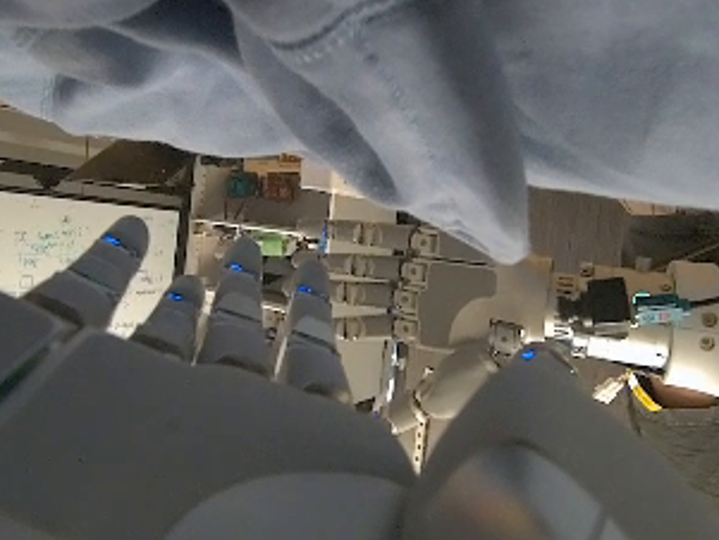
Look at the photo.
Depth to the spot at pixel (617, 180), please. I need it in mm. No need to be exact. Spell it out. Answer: one hundred sixty-five millimetres
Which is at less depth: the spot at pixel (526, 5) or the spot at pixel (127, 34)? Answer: the spot at pixel (526, 5)
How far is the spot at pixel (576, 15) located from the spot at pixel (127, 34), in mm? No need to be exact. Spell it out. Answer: one hundred twenty millimetres
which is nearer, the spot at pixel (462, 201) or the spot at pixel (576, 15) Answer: the spot at pixel (576, 15)
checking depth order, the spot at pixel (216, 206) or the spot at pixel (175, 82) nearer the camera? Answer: the spot at pixel (175, 82)
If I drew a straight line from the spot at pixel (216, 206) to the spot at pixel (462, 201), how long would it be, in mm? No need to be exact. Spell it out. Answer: two thousand four hundred eighty-eight millimetres
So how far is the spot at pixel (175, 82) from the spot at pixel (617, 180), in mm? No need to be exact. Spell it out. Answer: one hundred eighty-one millimetres
